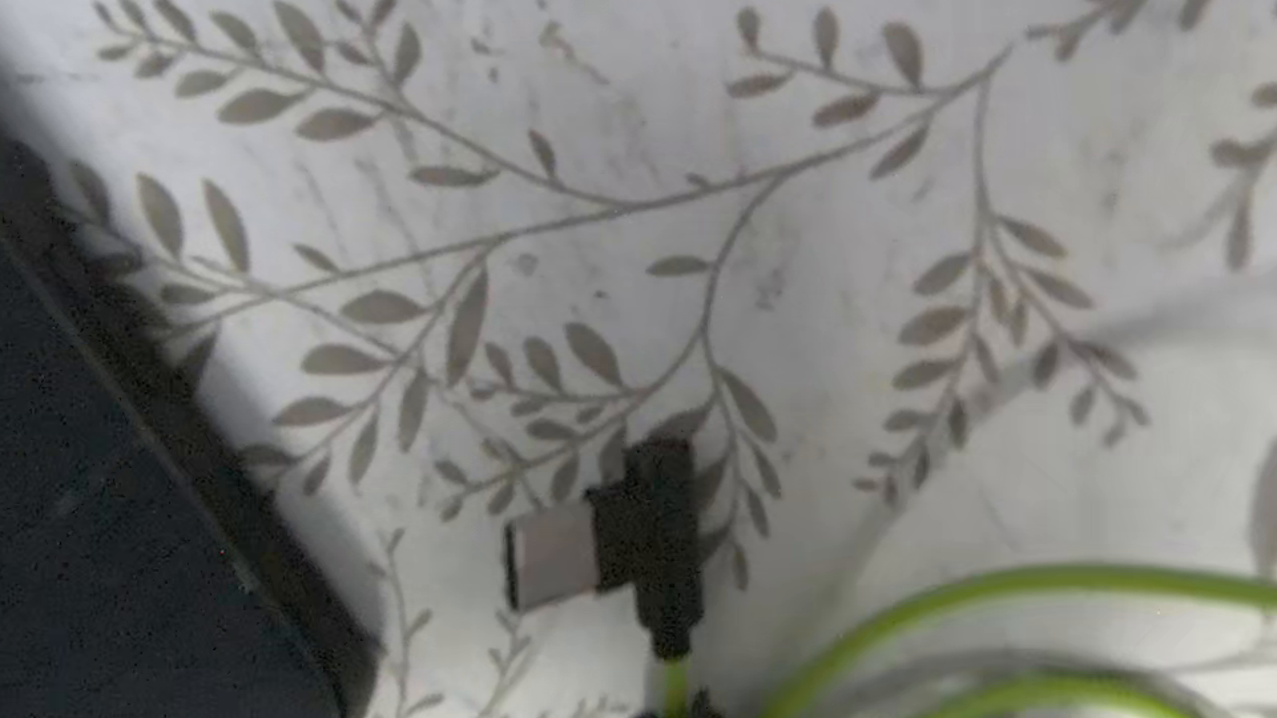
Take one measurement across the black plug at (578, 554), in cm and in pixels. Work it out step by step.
Real size ≈ 2.0 cm
Endpoints: (504, 558), (698, 548)
Size in the image = sqrt((698 - 504)^2 + (558 - 548)^2) = 194 px
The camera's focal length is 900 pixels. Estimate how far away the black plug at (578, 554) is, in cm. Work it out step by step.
Depth = focal length * real size / size in the image = 900 * 2.0 / 194 = 9.3 cm
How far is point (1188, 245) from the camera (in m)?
0.086
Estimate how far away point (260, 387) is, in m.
0.099
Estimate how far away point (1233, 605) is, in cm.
9.1
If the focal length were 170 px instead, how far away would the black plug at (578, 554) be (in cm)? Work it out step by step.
Depth = focal length * real size / size in the image = 170 * 2.0 / 194 = 1.8 cm
